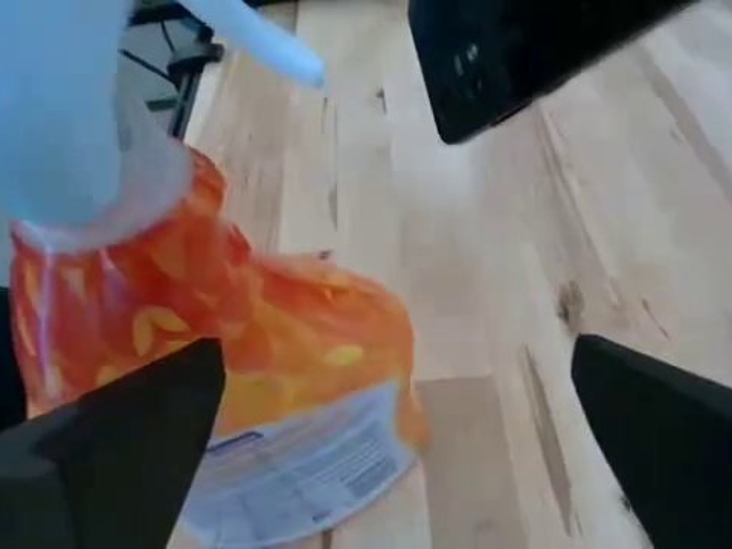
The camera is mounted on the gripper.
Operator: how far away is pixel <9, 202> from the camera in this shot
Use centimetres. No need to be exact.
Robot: ~8 centimetres
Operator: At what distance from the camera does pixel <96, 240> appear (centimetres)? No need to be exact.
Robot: ~10 centimetres
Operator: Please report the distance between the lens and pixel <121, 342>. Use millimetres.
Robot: ~110 millimetres
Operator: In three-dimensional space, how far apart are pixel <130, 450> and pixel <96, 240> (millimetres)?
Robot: ~46 millimetres
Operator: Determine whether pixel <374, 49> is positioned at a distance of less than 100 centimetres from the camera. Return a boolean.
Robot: true
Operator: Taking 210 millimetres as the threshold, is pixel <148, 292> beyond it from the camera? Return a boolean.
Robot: false
